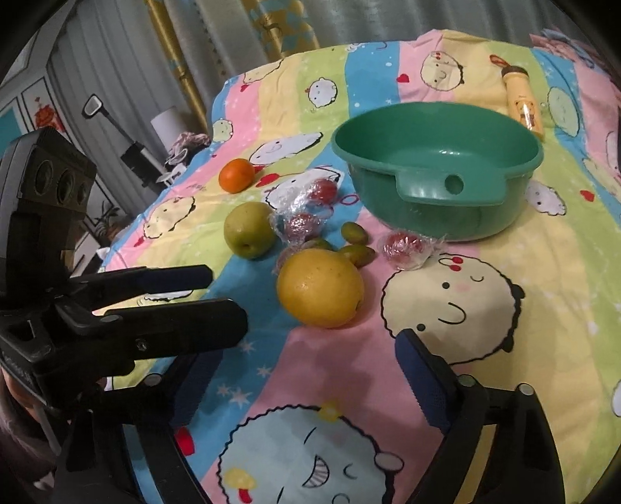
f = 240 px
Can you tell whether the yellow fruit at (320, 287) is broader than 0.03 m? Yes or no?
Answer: yes
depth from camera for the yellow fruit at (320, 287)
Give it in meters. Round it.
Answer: The estimated depth of the yellow fruit at (320, 287) from the camera is 0.14 m.
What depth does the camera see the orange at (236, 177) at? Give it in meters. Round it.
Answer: Relative to the camera, the orange at (236, 177) sits at a depth of 0.36 m.
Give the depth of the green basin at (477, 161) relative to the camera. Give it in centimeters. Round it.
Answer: The green basin at (477, 161) appears at a camera distance of 22 cm.
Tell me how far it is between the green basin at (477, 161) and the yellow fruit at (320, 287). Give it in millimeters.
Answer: The straight-line distance between the green basin at (477, 161) and the yellow fruit at (320, 287) is 256 mm.
